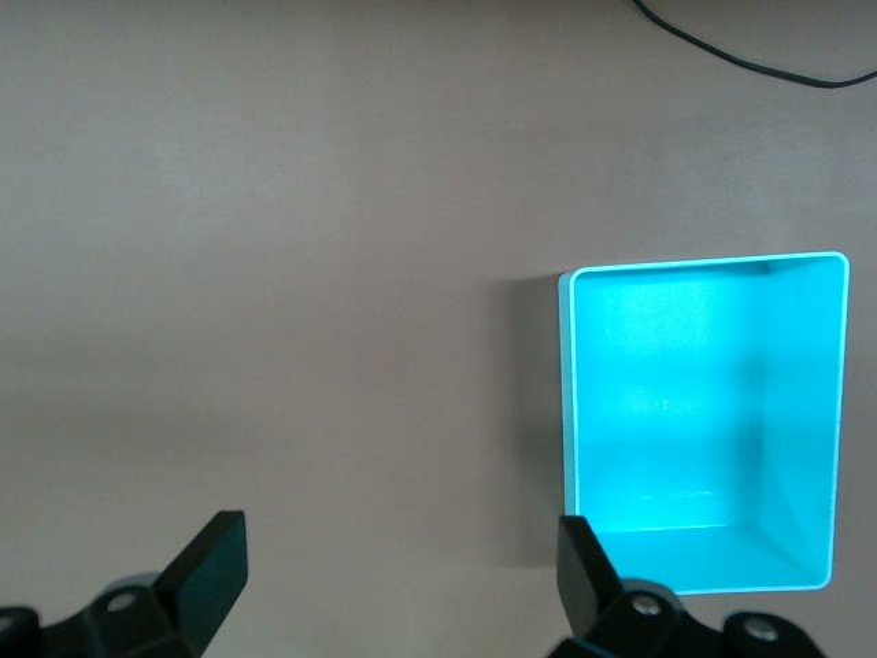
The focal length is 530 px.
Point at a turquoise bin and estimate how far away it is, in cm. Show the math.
Location: (820, 413)
Edges: (702, 261), (713, 593)
Apparent size = sqrt((713 - 702)^2 + (593 - 261)^2) = 332 px
Actual size: about 32.3 cm
Distance = focal length * actual size / apparent size = 530 * 32.3 / 332 = 51.6 cm
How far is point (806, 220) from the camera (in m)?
0.541
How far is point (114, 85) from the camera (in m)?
0.529
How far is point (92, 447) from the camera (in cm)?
59.1
